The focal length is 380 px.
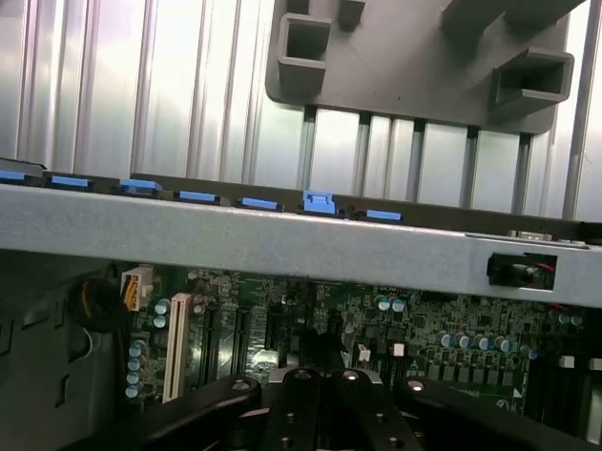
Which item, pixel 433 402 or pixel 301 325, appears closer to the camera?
pixel 433 402

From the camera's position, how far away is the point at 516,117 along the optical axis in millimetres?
265

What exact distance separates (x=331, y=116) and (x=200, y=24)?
4.49 inches

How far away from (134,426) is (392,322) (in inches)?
7.99

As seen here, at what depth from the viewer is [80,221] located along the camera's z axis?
0.099 metres

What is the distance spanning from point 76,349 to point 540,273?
0.221m

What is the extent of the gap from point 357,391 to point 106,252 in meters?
0.077

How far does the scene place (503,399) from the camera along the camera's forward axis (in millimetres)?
258

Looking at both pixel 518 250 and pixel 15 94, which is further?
pixel 15 94

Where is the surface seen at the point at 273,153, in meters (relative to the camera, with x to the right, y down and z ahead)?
(-0.020, -0.052, 0.271)

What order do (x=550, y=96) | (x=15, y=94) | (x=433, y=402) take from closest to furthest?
(x=433, y=402) < (x=550, y=96) < (x=15, y=94)

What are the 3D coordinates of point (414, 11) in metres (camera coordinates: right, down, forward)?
(0.081, -0.152, 0.266)

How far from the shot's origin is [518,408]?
260mm

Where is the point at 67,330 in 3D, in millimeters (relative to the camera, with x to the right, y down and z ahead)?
(-121, 54, 192)

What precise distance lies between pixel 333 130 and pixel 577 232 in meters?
0.186

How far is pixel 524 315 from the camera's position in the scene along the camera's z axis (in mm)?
258

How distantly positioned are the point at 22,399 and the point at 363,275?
16.4cm

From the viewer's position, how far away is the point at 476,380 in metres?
0.256

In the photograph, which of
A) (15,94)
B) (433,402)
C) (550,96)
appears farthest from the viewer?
(15,94)

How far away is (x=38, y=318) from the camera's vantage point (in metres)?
0.168

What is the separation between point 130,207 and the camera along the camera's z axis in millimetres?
99

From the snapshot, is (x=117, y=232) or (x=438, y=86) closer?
(x=117, y=232)

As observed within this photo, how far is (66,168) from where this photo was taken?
0.265 m
